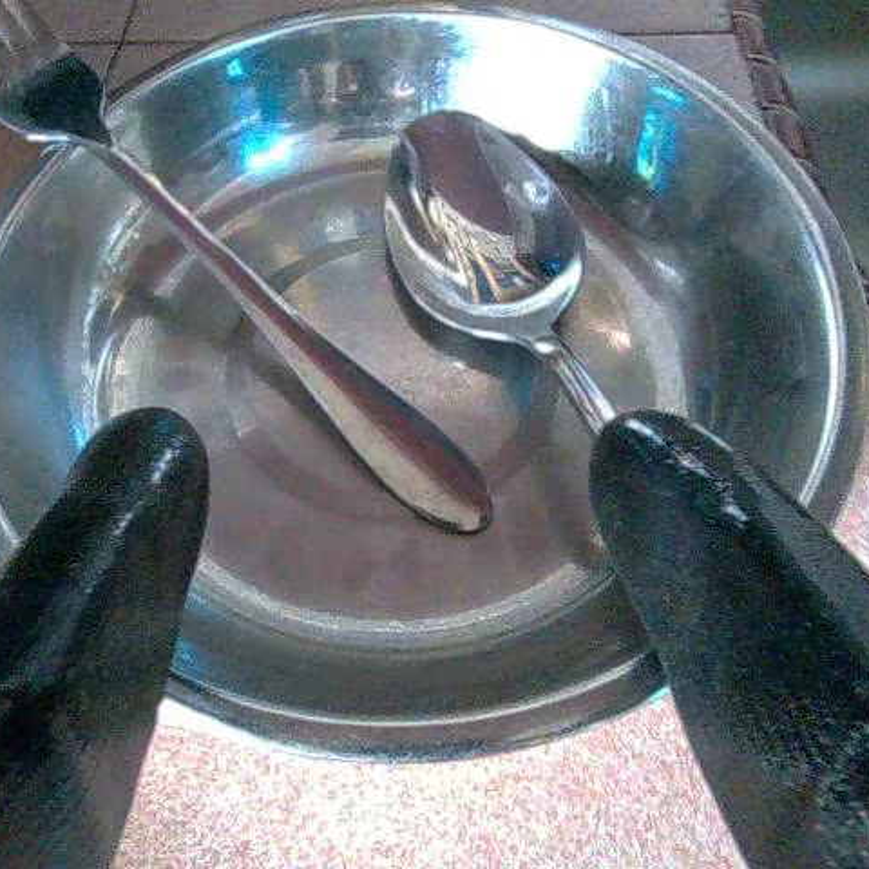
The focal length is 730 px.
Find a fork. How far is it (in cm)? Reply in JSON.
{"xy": [305, 352], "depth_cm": 15.1}
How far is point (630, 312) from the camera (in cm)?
16.3
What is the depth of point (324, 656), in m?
0.123
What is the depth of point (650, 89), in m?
0.155
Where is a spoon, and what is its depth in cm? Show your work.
Location: (487, 229)
Edge pixels: (454, 328), (571, 211)
Span in pixels = sqrt((571 - 454)**2 + (328 - 211)**2) = 165 px
Actual span ~ 3.7 cm
Distance = focal length * actual span / span in pixels = 730 * 3.7 / 165 = 16.4 cm
